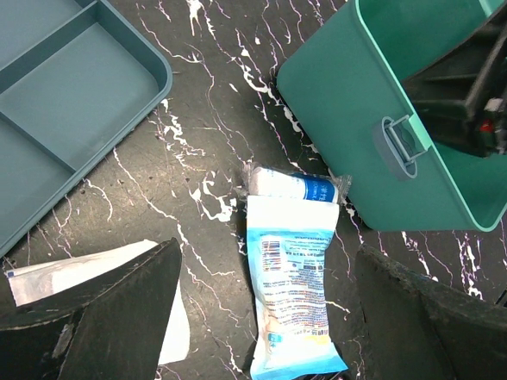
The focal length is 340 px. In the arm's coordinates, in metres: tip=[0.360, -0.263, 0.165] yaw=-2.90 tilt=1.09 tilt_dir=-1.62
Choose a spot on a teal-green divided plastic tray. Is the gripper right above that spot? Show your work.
Teal-green divided plastic tray: at (83, 77)
Going straight down, the gripper lands at: (179, 254)
Offset right in the image: about -0.081 m
Offset up in the image: about 0.131 m
Image right, in the arm's axes = (cos(yaw), sin(yaw)) = (cos(-2.90), sin(-2.90)) = (-0.971, -0.239)
Image up, in the arm's axes = (-sin(yaw), cos(yaw)) = (0.239, -0.971)
Move = offset right * image right + offset up * image up = -0.081 * (-0.971, -0.239) + 0.131 * (0.239, -0.971) = (0.110, -0.108) m
New position = tip + move = (0.360, -0.263) + (0.110, -0.108) = (0.470, -0.371) m
Length of the move = sqrt(0.110^2 + (-0.108)^2) = 0.154 m
Lined up (within 0.02 m)? 0.154 >= 0.02, so no
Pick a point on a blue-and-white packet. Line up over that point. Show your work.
Blue-and-white packet: at (290, 230)
Going straight down, the gripper lands at: (179, 254)
Offset right in the image: about 0.088 m
Offset up in the image: about 0.022 m
Image right, in the arm's axes = (cos(yaw), sin(yaw)) = (cos(-2.90), sin(-2.90)) = (-0.971, -0.239)
Image up, in the arm's axes = (-sin(yaw), cos(yaw)) = (0.239, -0.971)
Move = offset right * image right + offset up * image up = 0.088 * (-0.971, -0.239) + 0.022 * (0.239, -0.971) = (-0.080, -0.042) m
New position = tip + move = (0.360, -0.263) + (-0.080, -0.042) = (0.280, -0.305) m
Length of the move = sqrt((-0.080)^2 + (-0.042)^2) = 0.090 m
Lined up to begin with (within 0.02 m)? 0.090 >= 0.02, so no
